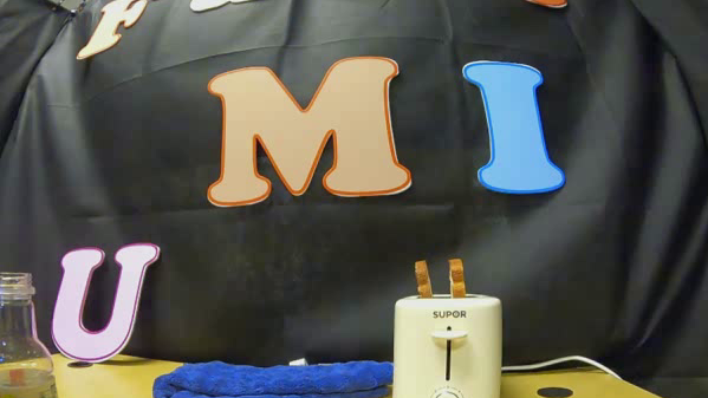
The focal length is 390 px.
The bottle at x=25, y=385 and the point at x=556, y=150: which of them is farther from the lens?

The point at x=556, y=150.

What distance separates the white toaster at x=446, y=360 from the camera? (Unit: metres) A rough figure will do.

About 0.37 metres from the camera.

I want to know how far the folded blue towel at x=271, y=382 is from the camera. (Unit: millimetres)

The folded blue towel at x=271, y=382 sits about 468 millimetres away.

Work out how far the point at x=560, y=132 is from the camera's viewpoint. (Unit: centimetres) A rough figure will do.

I'd say 67 centimetres.

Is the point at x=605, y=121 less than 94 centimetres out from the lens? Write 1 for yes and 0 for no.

1

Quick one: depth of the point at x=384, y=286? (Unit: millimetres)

I'd say 688 millimetres.

